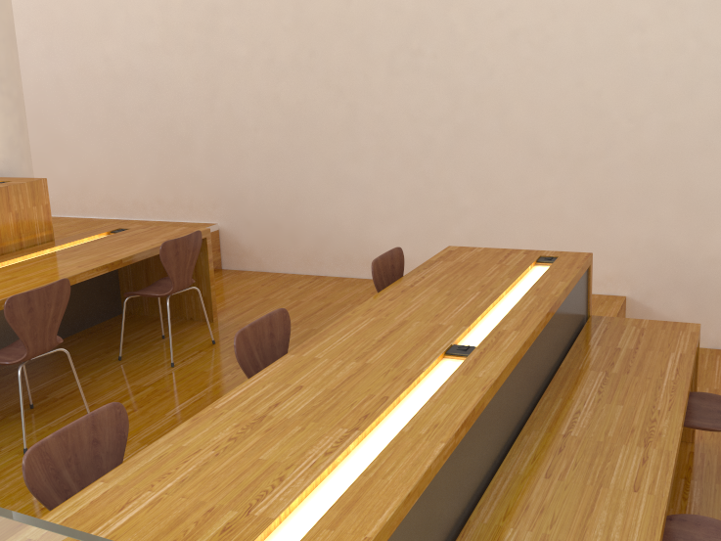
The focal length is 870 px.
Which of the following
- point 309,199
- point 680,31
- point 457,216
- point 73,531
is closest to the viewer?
point 73,531

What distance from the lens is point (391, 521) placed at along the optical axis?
6.39 feet

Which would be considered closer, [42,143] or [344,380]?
[344,380]

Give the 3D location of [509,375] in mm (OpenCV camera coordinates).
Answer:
(494, 348, 2884)

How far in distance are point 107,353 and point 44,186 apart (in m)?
1.09

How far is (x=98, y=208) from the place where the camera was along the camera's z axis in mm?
7391

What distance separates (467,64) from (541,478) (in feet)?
12.2

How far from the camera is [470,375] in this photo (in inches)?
109

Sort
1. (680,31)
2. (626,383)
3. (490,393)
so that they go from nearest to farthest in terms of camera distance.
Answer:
(490,393) < (626,383) < (680,31)

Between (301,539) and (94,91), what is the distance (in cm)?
600

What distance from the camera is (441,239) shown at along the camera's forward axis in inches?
244

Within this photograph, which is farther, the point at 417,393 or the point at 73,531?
the point at 417,393

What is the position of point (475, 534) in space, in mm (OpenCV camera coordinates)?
(323, 738, 2432)

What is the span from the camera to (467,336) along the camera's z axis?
3227mm

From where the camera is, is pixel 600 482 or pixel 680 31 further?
pixel 680 31

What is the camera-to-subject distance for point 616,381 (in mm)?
3507

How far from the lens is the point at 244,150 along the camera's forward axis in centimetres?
668

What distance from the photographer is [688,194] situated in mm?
5447

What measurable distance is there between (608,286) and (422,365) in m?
3.26

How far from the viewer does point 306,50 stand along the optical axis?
6269 millimetres

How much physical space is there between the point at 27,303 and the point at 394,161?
10.3 feet

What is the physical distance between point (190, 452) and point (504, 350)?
1.18 m

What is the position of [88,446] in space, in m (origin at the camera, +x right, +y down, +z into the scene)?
(-0.73, 0.47, 2.34)
